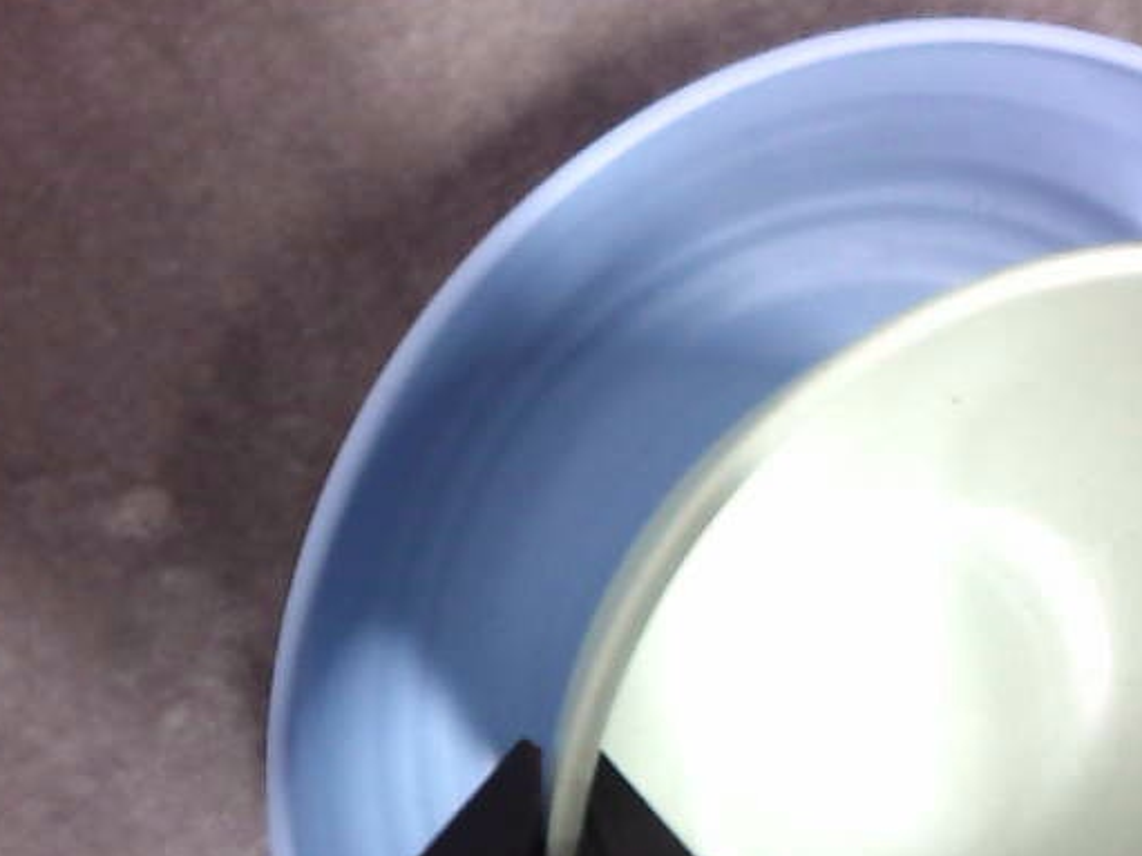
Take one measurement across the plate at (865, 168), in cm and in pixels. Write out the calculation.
Actual span ≈ 15.2 cm
Edge pixels: (274, 683), (1121, 43)
Apparent span = √((1121 − 274)² + (683 − 43)²) = 1062 px
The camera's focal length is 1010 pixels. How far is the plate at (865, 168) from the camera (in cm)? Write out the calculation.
Depth = focal length × actual span / apparent span = 1010 × 15.2 / 1062 = 14.5 cm
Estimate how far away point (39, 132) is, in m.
0.142
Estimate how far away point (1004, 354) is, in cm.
12.8
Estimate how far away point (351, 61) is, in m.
0.149
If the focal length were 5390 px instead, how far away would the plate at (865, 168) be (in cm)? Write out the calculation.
Depth = focal length × actual span / apparent span = 5390 × 15.2 / 1062 = 77.1 cm
